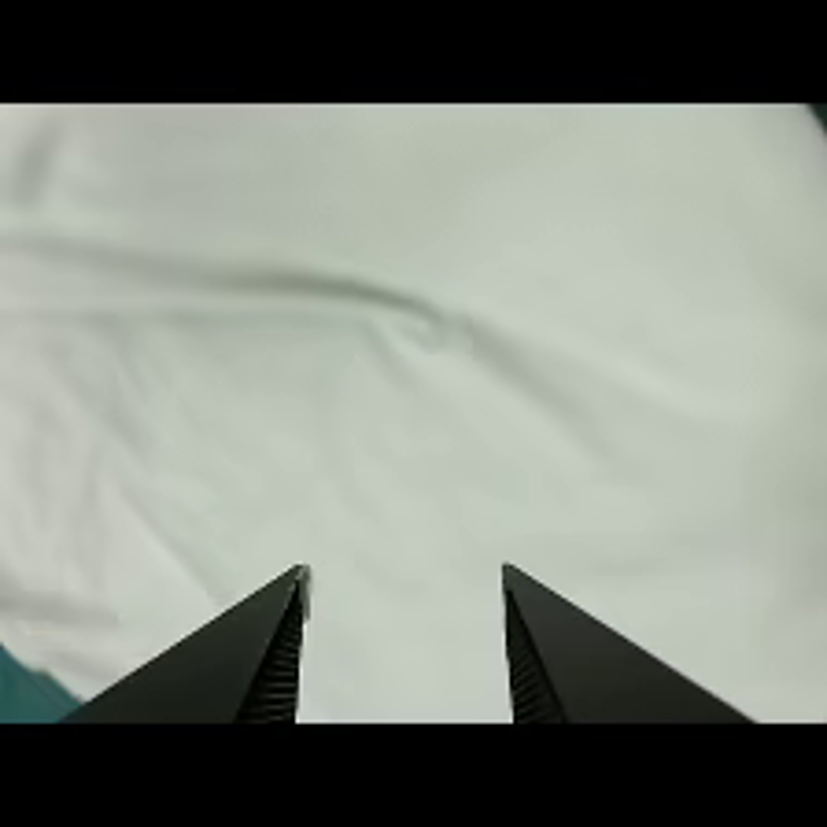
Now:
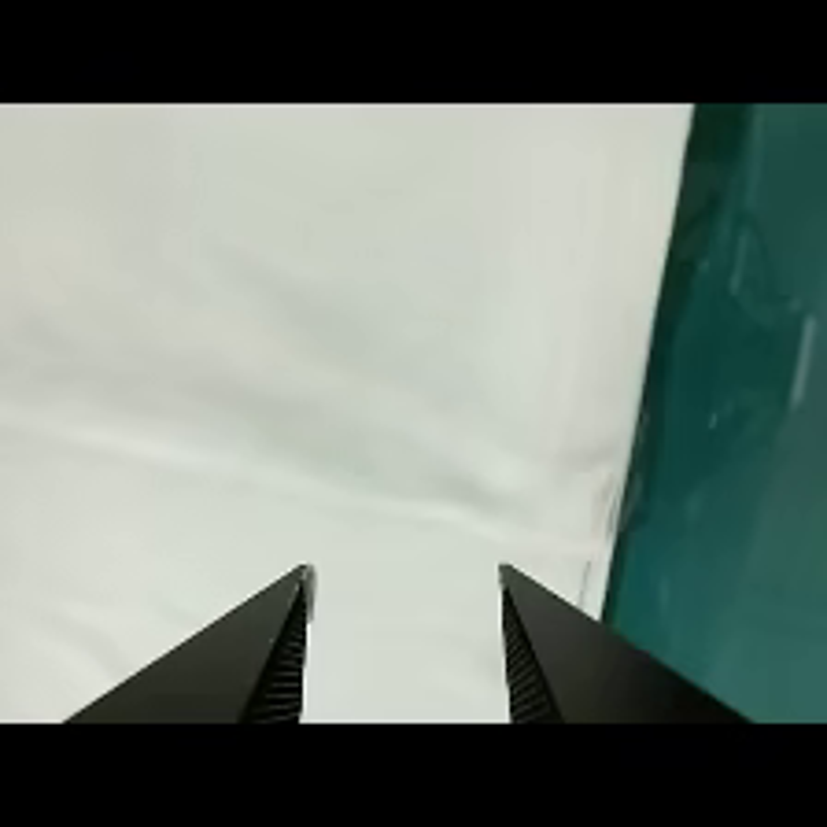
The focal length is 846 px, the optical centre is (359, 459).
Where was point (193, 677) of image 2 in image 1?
on the gripper
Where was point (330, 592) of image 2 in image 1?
[473, 693]
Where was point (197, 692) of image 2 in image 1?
on the gripper
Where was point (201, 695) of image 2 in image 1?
on the gripper
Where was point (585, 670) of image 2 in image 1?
on the gripper
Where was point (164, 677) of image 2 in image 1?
on the gripper
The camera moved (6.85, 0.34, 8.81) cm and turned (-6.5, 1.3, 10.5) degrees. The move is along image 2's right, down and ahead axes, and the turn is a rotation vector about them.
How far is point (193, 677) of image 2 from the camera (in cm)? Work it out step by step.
Same point in image 1: it moves with the camera, so can't triangulate
Depth by eye ≈ 14.1 cm
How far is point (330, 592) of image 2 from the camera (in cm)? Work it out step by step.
Same point in image 1: (473, 693)
Lens distortion: small
Without the rotation = (473, 693) rotated by (6.5, -1.3, -10.5) degrees = (482, 570)
Shift in x = 482 − 330 = 152 px
Pixels from centre = 482 − 359 = 123 px
Depth = (focal length × move right − pixels from centre × move ahead) ÷ shift = (846 × 6.85 − 123 × 8.81) ÷ 152 = (5795.1 − 1083.63) ÷ 152 = 4711.47 ÷ 152 = 31.0 cm
